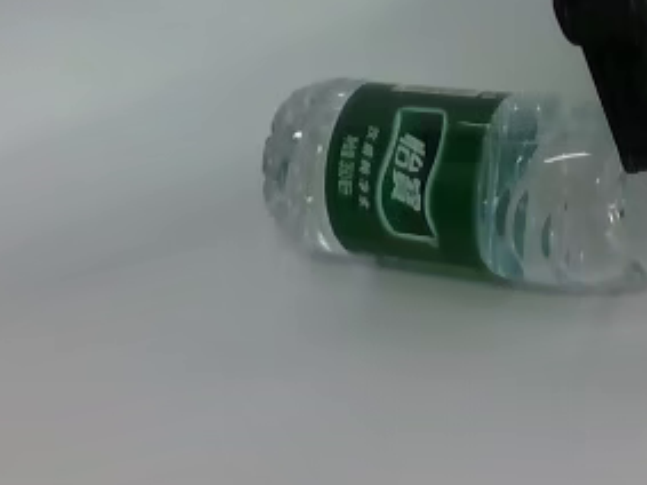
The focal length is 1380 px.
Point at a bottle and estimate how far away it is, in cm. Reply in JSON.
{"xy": [481, 184], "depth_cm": 42.4}
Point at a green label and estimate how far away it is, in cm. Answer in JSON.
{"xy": [405, 149], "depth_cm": 43.6}
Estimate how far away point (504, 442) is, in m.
0.40
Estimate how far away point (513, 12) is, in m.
0.61
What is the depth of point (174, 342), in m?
0.47
